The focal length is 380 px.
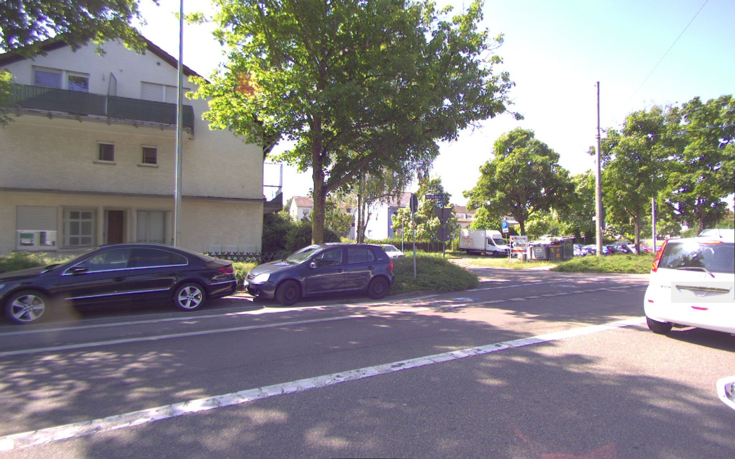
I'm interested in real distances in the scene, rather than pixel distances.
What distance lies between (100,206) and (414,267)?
13.5m

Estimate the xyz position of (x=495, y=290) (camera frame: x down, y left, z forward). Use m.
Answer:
(1.70, -3.77, 11.40)

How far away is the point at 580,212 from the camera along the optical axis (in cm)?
6805

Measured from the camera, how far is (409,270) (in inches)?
507

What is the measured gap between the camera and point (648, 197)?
26860 mm

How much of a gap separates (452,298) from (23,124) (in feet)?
58.0

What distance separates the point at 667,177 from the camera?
27.6 metres

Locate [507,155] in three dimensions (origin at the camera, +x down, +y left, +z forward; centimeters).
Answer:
(-513, -955, 2625)

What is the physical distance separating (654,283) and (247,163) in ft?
54.4

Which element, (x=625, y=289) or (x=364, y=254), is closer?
(x=364, y=254)

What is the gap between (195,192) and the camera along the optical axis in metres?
17.3

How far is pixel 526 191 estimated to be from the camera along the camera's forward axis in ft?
103

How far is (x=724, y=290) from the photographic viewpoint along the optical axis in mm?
5059

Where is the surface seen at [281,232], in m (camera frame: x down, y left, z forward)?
(0.02, 4.37, 18.45)

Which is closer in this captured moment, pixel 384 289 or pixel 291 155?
pixel 384 289

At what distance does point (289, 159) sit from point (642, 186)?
20.8 meters

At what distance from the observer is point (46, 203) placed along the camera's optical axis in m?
15.3

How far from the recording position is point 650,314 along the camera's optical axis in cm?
579

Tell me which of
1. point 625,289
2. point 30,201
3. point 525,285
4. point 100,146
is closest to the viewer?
point 625,289

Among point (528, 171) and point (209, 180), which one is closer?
point (209, 180)

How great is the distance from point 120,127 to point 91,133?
1.15 meters

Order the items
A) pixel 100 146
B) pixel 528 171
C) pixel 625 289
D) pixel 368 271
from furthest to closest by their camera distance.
pixel 528 171 → pixel 100 146 → pixel 625 289 → pixel 368 271

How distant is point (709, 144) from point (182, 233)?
3626cm
